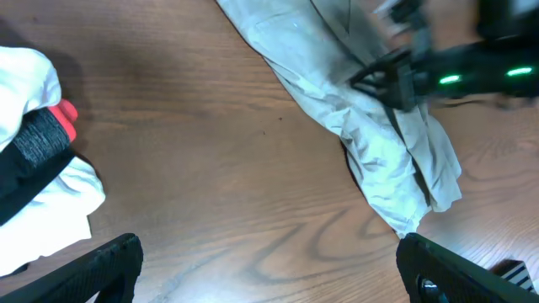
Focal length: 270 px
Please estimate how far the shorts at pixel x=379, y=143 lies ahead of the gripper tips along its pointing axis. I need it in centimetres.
Looks like 34.3 cm.
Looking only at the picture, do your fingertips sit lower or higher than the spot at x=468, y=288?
The fingertips are higher in the picture.
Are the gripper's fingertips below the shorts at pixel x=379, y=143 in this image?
Yes.
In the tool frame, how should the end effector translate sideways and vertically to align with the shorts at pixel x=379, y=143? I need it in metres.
Go 0.178 m right and 0.115 m down.
